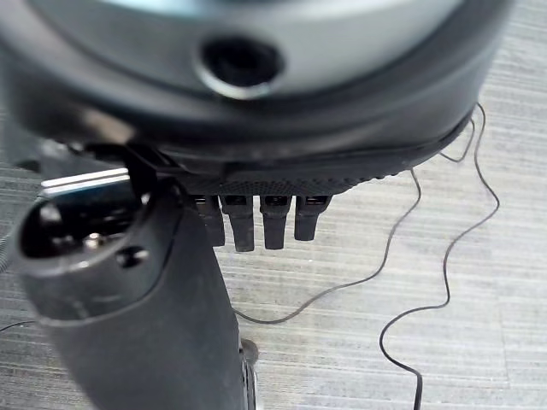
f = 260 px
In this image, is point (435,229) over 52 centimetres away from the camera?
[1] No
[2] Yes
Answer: 2
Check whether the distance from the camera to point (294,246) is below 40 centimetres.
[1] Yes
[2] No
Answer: 2
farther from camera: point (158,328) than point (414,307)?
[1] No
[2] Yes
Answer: 1
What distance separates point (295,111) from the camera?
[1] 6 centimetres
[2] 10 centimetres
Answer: 1
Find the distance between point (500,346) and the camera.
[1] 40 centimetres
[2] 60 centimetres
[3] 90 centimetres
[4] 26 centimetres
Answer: 2
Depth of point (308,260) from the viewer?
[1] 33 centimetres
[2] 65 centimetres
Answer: 2
